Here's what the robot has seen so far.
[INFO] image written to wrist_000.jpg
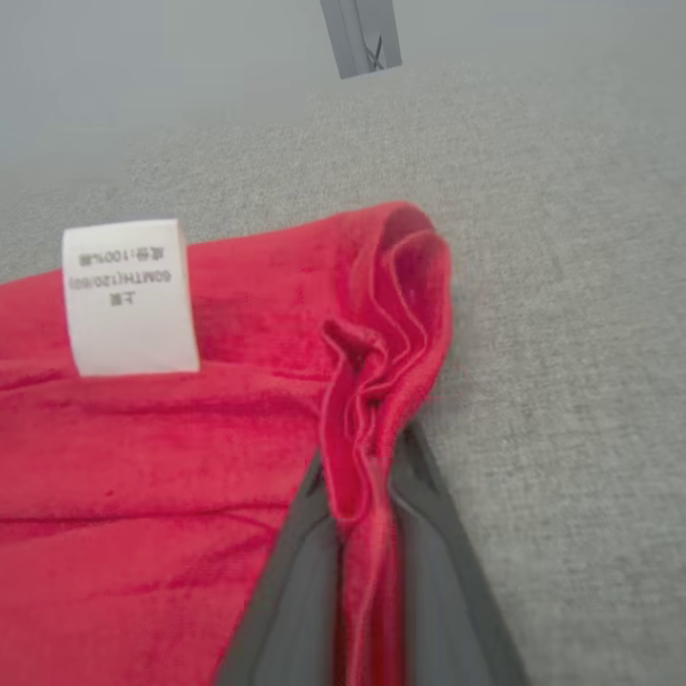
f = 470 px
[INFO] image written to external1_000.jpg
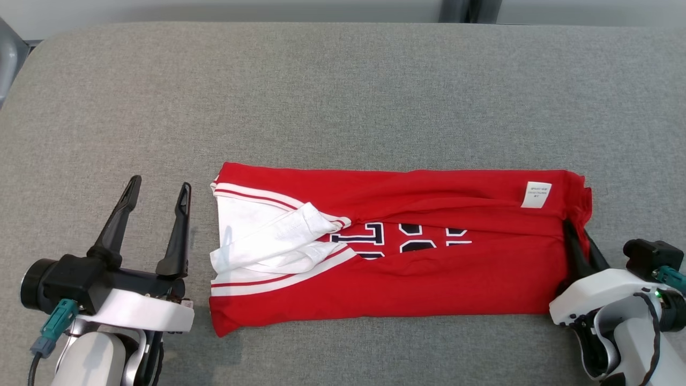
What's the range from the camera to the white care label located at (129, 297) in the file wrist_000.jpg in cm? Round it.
10 centimetres

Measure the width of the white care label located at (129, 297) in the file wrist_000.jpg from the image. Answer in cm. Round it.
3 centimetres

